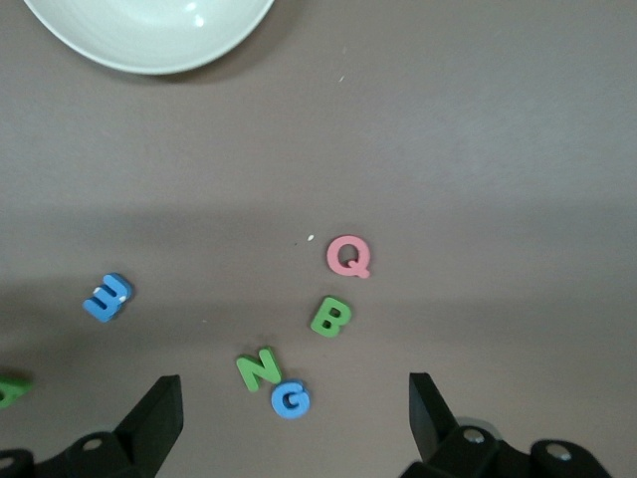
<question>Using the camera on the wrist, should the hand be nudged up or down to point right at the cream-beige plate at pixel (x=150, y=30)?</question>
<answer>To line up on the cream-beige plate at pixel (x=150, y=30), the camera view shows the gripper should go up.</answer>
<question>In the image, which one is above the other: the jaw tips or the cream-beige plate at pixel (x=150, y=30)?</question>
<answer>The cream-beige plate at pixel (x=150, y=30) appears above the jaw tips in the image.</answer>
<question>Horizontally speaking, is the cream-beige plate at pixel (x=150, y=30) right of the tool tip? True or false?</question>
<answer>False</answer>
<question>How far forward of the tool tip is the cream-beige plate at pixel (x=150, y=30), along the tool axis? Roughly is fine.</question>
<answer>In the gripper's forward direction, the gap from the tips to the cream-beige plate at pixel (x=150, y=30) measures 137 mm.</answer>
